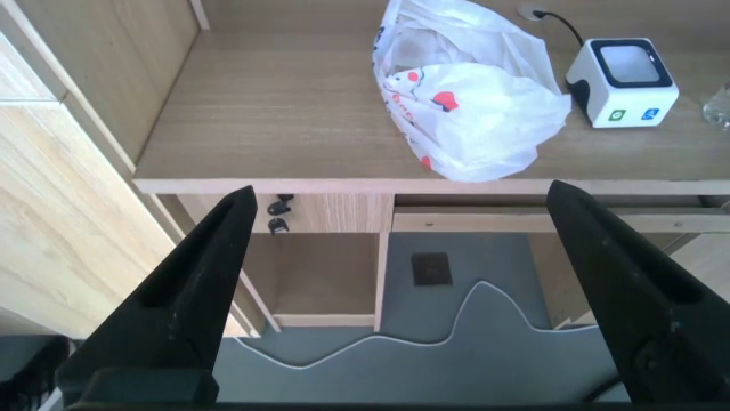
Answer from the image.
Report the depth value at the bag at (479,103).
Answer: Maybe 37 cm.
Estimate the real-world distance between the bag at (479,103) and the point at (278,305).
Answer: ~73 cm
What's the z-distance of the point at (195,37) from the camera?
Answer: That's 60 cm.
